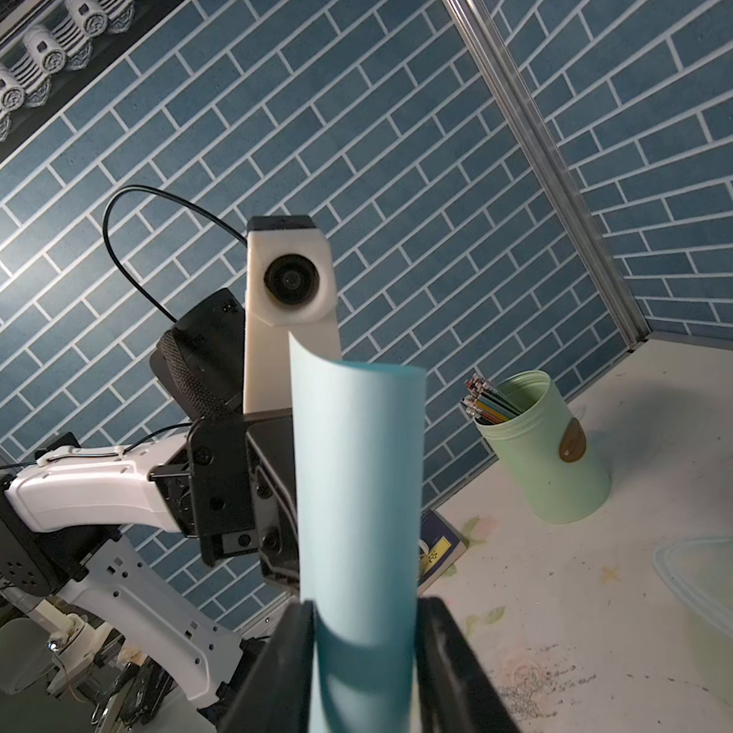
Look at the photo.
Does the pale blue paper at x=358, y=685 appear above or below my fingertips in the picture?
below
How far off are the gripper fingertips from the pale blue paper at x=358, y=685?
1.4 centimetres
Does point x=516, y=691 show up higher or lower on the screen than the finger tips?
lower
